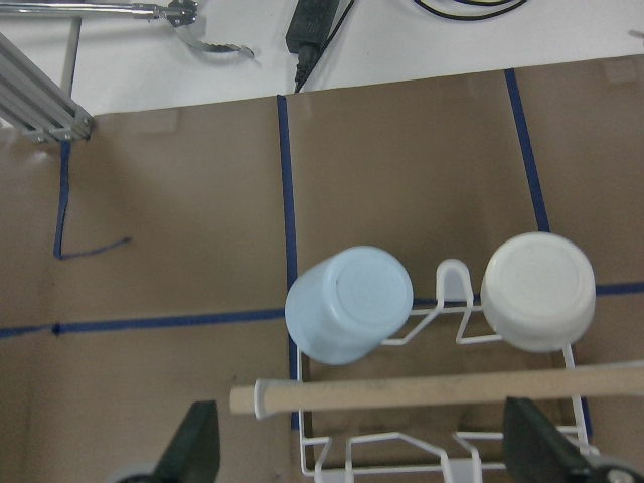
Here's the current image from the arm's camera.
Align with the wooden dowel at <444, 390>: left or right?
right
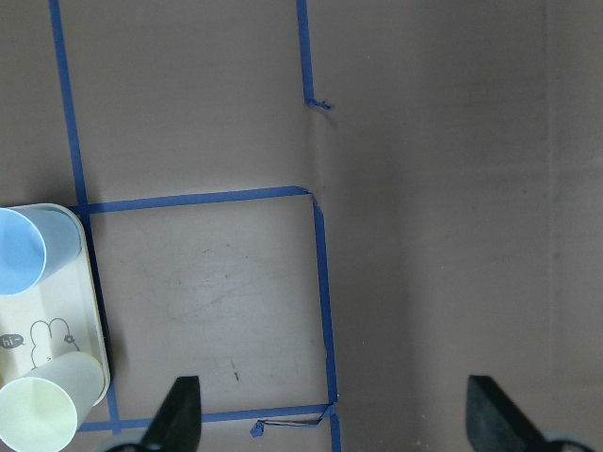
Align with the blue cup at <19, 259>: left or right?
left
